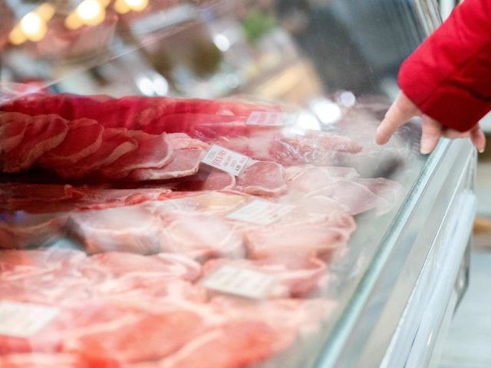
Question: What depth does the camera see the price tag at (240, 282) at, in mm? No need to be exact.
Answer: 958 mm

